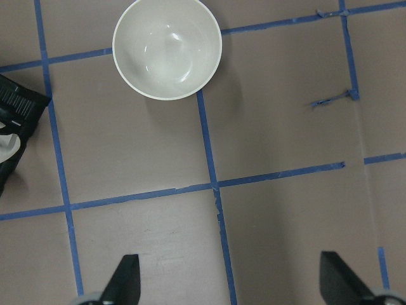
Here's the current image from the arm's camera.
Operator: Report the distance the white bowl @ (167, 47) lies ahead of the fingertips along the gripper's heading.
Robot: about 12.7 inches
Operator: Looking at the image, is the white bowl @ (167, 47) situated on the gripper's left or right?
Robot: left
